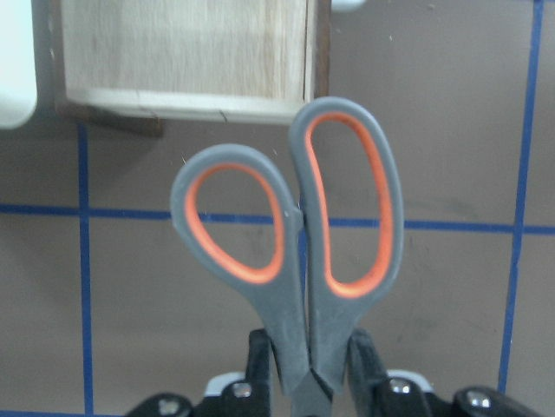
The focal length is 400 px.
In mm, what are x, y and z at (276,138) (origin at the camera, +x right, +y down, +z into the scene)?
(-3, -76, 428)

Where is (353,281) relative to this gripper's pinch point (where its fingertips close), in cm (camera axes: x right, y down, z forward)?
(7.1, 2.2, 28.7)

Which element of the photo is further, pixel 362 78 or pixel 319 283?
pixel 362 78

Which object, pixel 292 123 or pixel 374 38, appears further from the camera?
pixel 374 38

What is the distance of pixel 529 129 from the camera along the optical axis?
1.414 feet

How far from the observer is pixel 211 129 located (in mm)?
426

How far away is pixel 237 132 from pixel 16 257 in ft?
0.907

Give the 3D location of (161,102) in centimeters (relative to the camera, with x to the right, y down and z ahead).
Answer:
(-7.5, -6.8, 25.7)

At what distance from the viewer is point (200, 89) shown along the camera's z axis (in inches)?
11.82

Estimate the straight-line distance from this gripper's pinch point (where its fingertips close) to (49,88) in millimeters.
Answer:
207

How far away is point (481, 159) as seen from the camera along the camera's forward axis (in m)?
0.434

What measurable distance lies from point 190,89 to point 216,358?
30.0cm

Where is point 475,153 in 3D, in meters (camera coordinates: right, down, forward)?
(0.212, -0.061, 0.433)

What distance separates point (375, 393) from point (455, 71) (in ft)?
1.313

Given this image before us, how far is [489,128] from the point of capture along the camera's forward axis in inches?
16.94

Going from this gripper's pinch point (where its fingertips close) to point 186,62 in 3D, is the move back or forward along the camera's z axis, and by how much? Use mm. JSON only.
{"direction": "forward", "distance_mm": 137}

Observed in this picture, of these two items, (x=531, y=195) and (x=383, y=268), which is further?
(x=531, y=195)

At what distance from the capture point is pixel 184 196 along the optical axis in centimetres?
13.7

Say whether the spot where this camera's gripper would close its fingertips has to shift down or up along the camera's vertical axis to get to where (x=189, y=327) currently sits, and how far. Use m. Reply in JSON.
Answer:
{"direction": "down", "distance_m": 0.074}

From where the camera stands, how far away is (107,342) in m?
0.451

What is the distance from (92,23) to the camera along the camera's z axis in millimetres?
289

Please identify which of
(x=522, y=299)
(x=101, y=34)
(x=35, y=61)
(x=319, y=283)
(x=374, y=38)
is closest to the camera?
(x=319, y=283)

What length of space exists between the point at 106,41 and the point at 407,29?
0.970 ft

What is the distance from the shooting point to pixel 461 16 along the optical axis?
41.7 cm

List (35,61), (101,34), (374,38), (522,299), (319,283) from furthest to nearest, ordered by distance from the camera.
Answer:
(522,299)
(374,38)
(101,34)
(35,61)
(319,283)

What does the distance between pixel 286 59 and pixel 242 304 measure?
0.270 meters

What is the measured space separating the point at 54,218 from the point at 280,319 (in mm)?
382
